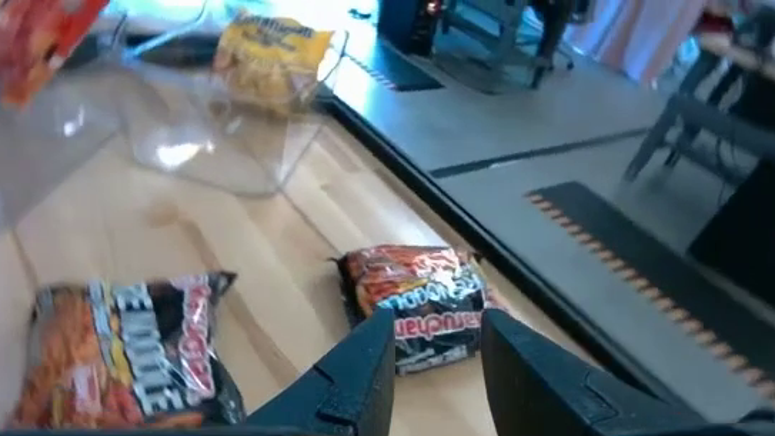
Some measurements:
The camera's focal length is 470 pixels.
Is the orange Maruchan noodle packet at (14, 36) left or right of the robot hand?
A: right B: left
Answer: B: left
Robot, how far forward along the gripper's pointing direction is the orange Maruchan noodle packet at (14, 36) from your fingertips?
A: 10.0 inches B: 15.1 inches
Answer: A: 10.0 inches
The orange Maruchan noodle packet at (14, 36): how far above or below the gripper axis, as the wrist camera sees it?
A: up: 3.4 inches B: down: 3.4 inches
Answer: A: up: 3.4 inches
